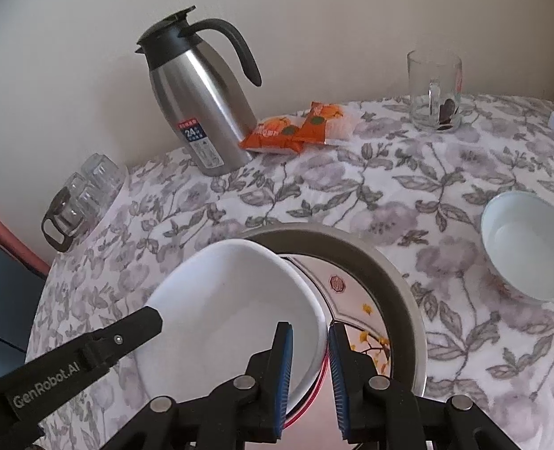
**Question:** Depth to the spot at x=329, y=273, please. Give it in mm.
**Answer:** Close to 213 mm.

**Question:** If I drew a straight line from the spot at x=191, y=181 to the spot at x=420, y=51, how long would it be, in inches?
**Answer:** Somewhere around 17.0 in.

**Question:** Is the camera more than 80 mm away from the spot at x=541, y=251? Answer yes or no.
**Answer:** Yes.

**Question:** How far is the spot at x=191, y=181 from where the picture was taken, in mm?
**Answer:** About 474 mm.

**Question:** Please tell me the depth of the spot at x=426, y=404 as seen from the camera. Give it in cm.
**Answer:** That's 5.9 cm.

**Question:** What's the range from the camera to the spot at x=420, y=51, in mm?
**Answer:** I'd estimate 301 mm.

